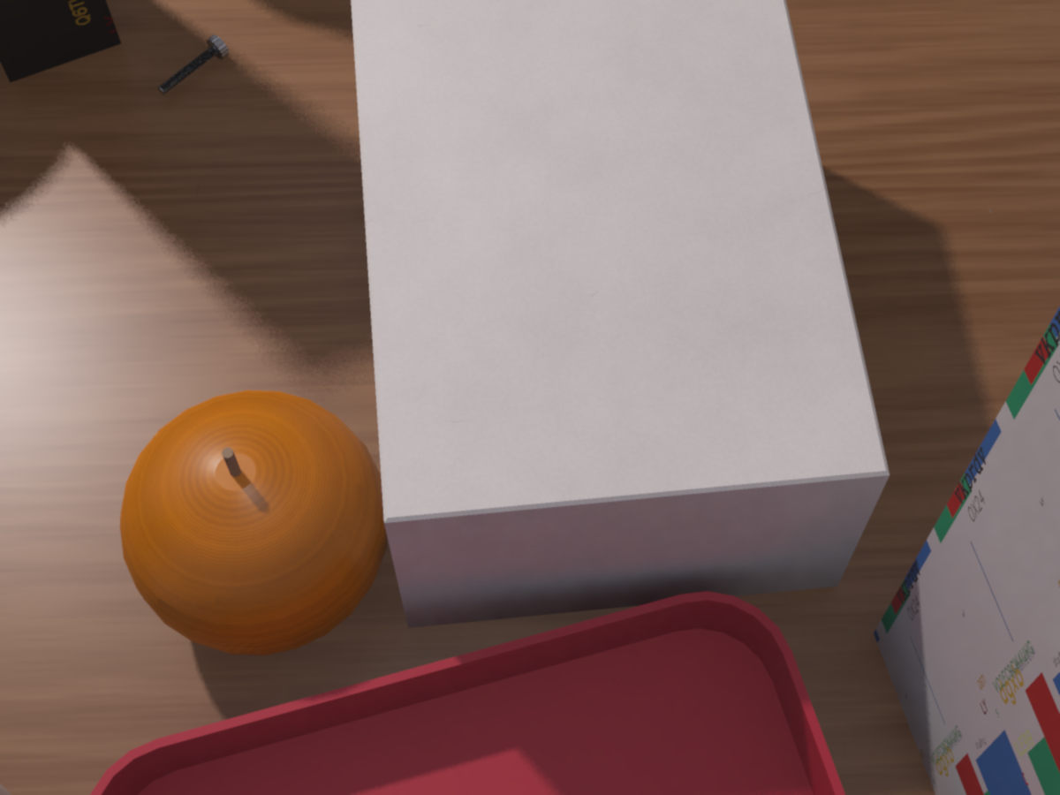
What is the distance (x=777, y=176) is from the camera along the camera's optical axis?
1.239ft

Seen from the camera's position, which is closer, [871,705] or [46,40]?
[871,705]

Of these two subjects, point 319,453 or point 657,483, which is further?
point 319,453

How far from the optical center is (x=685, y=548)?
0.37 m

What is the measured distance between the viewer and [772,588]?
40.2 centimetres

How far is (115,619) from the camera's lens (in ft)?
1.32

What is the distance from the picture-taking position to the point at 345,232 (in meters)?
0.45

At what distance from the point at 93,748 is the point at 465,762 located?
90 mm

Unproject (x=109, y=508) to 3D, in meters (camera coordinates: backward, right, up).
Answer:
(-0.417, -0.108, -0.029)

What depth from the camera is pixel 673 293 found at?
0.36 metres

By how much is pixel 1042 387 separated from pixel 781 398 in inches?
3.47

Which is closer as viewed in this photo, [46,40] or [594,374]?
[594,374]

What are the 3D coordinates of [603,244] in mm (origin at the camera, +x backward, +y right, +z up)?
(-370, 17, 35)

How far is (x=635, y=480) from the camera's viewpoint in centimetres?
34.3

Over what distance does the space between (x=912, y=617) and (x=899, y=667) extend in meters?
0.02

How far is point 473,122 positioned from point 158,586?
0.428 ft

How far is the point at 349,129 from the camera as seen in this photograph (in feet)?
1.54

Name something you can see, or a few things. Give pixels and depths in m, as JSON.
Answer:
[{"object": "bolt", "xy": [199, 61], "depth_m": 0.476}]
